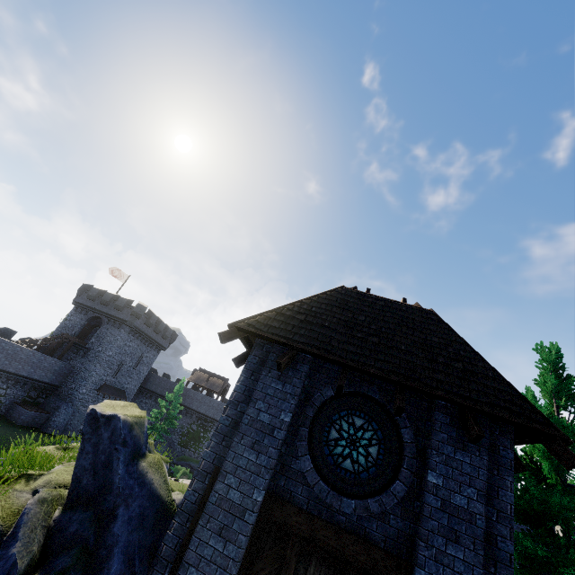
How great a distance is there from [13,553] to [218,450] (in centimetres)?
352

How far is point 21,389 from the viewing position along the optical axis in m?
31.4

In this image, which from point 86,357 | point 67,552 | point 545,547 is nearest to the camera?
point 67,552

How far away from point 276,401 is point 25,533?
491 cm

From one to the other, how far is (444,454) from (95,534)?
22.4ft

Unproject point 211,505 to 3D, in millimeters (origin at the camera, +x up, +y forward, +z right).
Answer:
(-4224, 5574, -1472)

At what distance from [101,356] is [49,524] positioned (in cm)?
3696

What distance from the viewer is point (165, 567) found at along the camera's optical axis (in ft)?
17.4

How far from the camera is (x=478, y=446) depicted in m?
5.66

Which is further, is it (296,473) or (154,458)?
(154,458)

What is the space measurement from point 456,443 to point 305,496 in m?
3.19

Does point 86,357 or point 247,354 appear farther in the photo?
point 86,357

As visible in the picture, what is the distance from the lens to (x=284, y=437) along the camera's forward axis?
241 inches

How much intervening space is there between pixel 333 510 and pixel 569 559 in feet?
18.1

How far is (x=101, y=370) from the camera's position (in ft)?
120

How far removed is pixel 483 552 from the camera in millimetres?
5016

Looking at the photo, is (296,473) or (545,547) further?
(545,547)

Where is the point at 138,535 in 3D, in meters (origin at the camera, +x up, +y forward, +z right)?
(-4.82, 5.57, -2.88)

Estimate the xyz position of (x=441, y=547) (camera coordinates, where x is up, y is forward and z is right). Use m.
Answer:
(-4.48, 4.95, 2.65)

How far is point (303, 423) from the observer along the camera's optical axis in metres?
6.40

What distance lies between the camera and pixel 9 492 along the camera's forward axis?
6117mm

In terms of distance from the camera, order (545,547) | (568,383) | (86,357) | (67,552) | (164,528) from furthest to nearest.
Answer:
(86,357)
(568,383)
(545,547)
(164,528)
(67,552)

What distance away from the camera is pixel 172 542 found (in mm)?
5496
